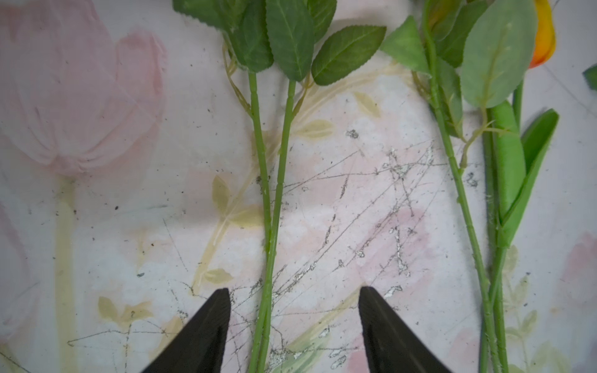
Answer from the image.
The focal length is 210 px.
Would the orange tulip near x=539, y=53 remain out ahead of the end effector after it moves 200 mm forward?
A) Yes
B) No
B

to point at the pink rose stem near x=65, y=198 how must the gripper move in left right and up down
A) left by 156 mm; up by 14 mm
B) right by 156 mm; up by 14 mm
A

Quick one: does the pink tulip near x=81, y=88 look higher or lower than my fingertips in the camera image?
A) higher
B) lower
A

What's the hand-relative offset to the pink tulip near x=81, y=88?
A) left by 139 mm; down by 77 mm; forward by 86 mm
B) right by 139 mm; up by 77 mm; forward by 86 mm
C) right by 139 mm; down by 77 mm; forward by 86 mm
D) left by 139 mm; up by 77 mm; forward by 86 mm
D

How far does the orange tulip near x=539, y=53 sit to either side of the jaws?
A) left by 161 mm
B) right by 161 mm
B

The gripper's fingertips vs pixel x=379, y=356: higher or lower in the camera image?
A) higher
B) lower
A

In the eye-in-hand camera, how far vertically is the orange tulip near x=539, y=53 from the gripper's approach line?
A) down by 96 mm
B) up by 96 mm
B

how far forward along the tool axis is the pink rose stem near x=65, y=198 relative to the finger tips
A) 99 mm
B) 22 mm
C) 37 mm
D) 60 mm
D

